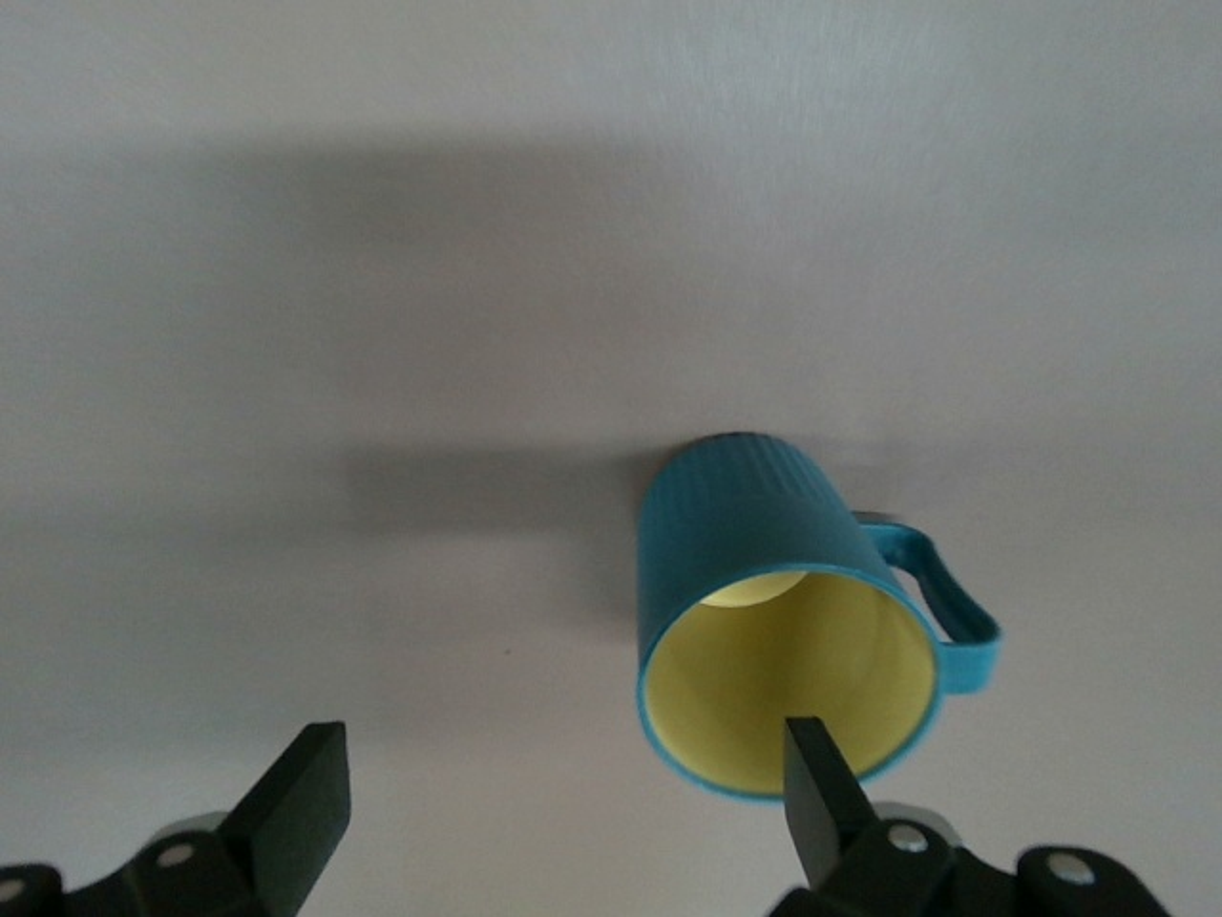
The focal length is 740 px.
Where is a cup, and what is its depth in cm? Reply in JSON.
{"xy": [774, 610], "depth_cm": 28.4}
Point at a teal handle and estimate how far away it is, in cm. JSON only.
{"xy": [969, 658], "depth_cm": 21.3}
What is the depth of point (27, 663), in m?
0.32
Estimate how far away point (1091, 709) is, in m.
0.32
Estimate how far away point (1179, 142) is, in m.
0.23
